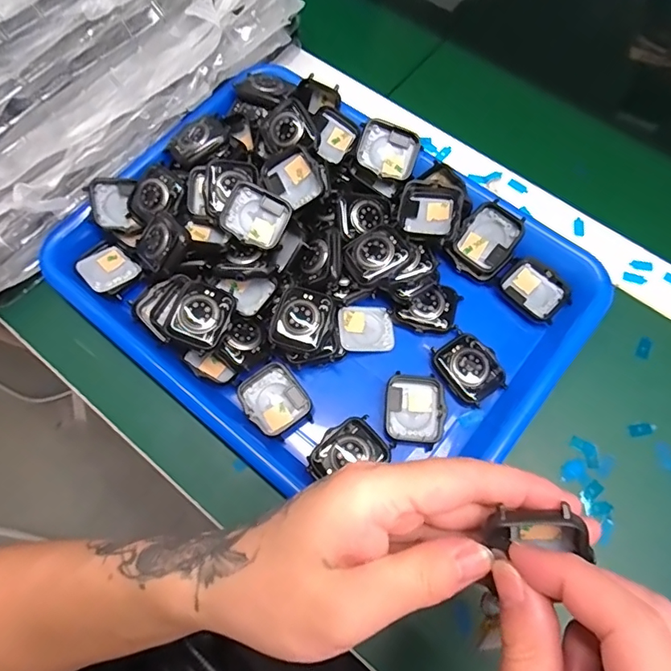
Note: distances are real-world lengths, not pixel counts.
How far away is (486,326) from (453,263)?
52 millimetres

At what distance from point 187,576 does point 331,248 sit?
0.678 ft

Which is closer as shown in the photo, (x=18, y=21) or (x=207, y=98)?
(x=18, y=21)

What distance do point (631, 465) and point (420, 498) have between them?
0.204 meters

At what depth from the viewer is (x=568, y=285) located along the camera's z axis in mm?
333

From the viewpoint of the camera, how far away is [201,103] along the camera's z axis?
0.373 meters

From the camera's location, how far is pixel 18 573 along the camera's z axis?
0.836 ft

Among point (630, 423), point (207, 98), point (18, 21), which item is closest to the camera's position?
point (18, 21)

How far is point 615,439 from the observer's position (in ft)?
1.025

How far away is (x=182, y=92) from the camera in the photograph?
353mm

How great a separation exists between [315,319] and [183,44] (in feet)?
0.722

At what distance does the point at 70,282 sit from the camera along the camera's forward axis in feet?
1.097

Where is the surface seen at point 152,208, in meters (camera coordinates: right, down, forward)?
(-0.133, -0.092, 0.346)

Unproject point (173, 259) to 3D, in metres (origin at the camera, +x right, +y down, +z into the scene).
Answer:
(-0.109, -0.051, 0.320)

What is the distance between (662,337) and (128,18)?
1.408 ft

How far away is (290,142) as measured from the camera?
341mm

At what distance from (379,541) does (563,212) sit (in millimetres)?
304

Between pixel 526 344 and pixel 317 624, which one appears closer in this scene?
pixel 317 624

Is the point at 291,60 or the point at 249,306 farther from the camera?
the point at 291,60

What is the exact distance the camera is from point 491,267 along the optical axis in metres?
0.343

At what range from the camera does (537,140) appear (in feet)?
3.744

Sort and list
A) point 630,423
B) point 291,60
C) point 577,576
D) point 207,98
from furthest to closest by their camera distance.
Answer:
point 291,60 > point 207,98 > point 630,423 > point 577,576

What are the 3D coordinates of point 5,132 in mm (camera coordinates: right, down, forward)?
(-208, -128, 300)
